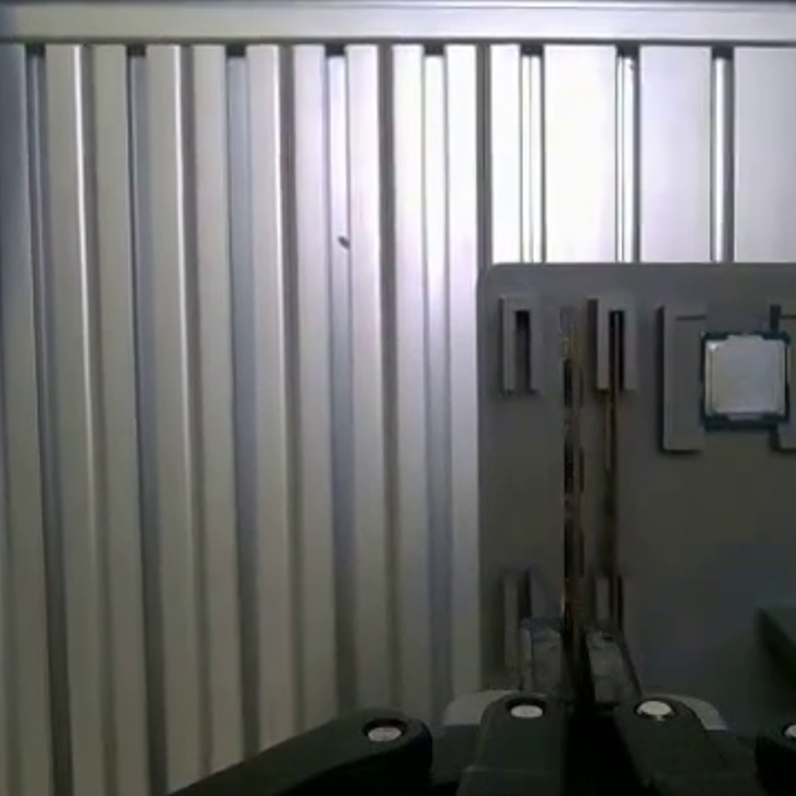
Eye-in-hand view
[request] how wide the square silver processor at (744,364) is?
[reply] 3.3 centimeters
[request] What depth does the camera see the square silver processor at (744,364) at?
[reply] 34.3 centimeters
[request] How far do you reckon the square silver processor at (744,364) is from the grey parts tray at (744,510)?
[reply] 6.2 centimeters
